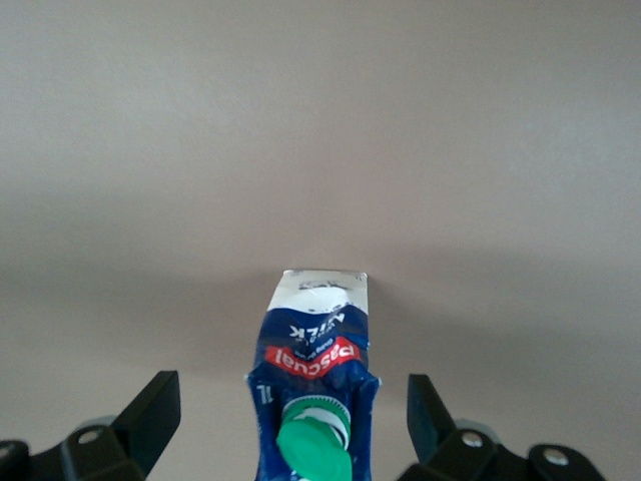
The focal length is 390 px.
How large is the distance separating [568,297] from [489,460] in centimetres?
29.4

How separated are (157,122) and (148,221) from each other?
0.285 feet

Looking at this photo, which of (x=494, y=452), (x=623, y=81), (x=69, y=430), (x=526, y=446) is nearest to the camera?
(x=494, y=452)

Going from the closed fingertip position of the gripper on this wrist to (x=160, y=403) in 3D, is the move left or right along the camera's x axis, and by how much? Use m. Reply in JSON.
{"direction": "left", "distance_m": 0.045}

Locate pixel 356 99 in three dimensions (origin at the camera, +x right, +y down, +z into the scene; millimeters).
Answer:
(27, -116, 315)

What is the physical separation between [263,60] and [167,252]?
7.32 inches

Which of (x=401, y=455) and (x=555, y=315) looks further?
(x=401, y=455)

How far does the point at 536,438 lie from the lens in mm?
363

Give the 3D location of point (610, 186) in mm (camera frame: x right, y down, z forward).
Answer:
(236, -45, 315)

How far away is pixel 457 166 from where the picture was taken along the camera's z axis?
0.320 m

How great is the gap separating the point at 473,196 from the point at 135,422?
0.957 feet

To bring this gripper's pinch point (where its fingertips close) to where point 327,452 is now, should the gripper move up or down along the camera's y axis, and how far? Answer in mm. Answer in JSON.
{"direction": "down", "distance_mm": 24}

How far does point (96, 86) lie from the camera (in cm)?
32.7

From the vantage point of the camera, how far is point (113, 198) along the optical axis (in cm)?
34.5

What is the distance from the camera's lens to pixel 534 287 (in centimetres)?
33.5

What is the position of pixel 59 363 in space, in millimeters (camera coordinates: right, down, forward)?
(-262, 120, 382)

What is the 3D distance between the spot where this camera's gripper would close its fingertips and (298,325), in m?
0.062

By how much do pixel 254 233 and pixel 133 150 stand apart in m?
0.127

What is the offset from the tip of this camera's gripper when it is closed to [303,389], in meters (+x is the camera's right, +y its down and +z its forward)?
(0.002, 0.006, 0.008)

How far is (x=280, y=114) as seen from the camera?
1.054ft

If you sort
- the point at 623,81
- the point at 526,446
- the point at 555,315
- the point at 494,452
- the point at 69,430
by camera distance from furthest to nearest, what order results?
1. the point at 69,430
2. the point at 526,446
3. the point at 555,315
4. the point at 623,81
5. the point at 494,452

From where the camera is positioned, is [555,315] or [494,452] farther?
[555,315]

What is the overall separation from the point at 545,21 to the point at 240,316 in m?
0.349

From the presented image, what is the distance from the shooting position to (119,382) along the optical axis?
0.381 metres

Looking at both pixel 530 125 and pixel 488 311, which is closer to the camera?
pixel 530 125

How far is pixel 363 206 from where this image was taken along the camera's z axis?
33.1cm

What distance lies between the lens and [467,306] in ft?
1.124
